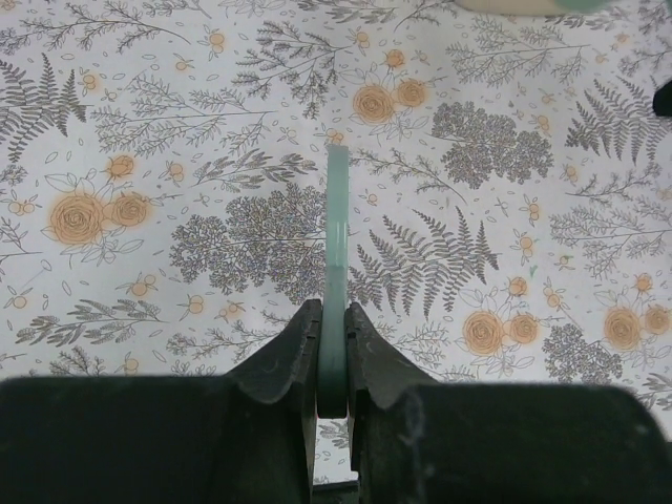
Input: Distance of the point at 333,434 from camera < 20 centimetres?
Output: no
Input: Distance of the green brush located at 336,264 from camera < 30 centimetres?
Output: yes
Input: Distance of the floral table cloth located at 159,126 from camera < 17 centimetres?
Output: no
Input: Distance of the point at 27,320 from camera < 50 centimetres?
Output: yes
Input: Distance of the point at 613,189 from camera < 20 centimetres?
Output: no
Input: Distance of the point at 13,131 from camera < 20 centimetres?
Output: no
